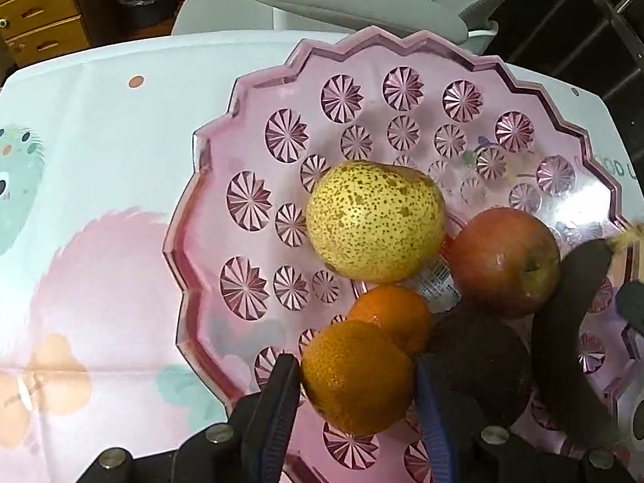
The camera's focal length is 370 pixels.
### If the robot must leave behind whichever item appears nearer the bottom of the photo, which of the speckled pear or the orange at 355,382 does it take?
The speckled pear

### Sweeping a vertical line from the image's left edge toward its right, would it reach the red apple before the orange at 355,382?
No

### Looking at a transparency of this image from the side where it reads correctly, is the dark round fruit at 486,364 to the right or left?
Right

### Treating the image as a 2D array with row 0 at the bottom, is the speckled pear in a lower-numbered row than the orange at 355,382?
No

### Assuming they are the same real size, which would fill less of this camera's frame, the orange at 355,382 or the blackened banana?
The blackened banana

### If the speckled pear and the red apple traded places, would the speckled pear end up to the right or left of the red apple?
Right

